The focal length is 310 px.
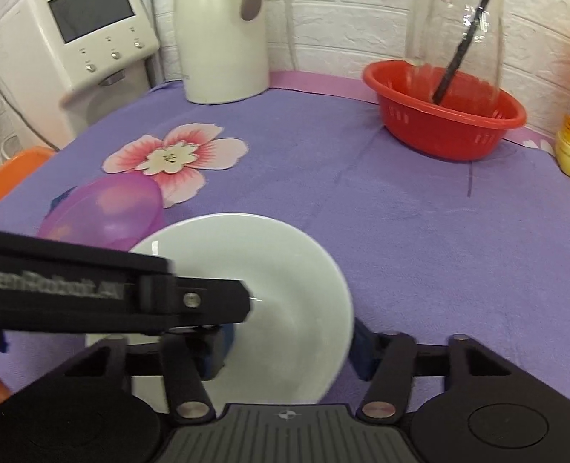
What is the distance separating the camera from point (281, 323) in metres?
0.156

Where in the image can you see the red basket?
(446, 108)

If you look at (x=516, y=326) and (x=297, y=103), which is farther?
(x=297, y=103)

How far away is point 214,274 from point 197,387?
0.101 m

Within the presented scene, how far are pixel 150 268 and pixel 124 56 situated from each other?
554 millimetres

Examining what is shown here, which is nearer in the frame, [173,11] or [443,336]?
[443,336]

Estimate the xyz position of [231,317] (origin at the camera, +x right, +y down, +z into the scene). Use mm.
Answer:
(-16, 26, 94)

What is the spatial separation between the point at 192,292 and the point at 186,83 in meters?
0.417

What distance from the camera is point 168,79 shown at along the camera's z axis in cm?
58.8

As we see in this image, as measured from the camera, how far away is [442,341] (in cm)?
15.4

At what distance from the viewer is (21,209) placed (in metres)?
0.272

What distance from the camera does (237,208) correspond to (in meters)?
0.243

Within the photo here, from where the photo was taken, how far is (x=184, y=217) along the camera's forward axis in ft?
0.786

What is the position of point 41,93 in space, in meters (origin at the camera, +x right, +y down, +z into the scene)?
(-0.449, -0.257, 0.416)

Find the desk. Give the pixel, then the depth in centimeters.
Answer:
(416,227), 21.9 centimeters

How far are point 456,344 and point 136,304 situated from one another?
90 millimetres

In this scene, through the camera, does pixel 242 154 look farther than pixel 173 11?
No

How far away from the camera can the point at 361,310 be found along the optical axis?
0.175 meters

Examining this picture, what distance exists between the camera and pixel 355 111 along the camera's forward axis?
36.6 cm
